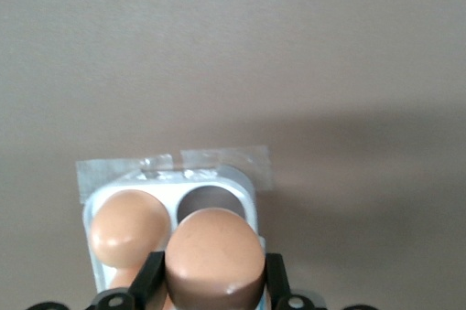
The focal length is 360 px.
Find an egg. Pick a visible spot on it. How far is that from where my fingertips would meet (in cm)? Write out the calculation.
Where the fingertips would meet: at (217, 272), depth ~ 16.4 cm
Egg: at (214, 254), depth ~ 14.0 cm
Forward = object depth - fingertip depth = 14.0 - 16.4 = -2.4 cm
Right of the fingertips ~ 0.1 cm
Down from the fingertips ~ -1.6 cm
Distance = sqrt(forward**2 + right**2 + down**2) = sqrt((-2.4)**2 + 0.1**2 + (-1.6)**2) = 2.9 cm
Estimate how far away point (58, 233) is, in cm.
25.2
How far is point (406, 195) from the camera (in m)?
0.229
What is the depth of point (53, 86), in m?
0.231
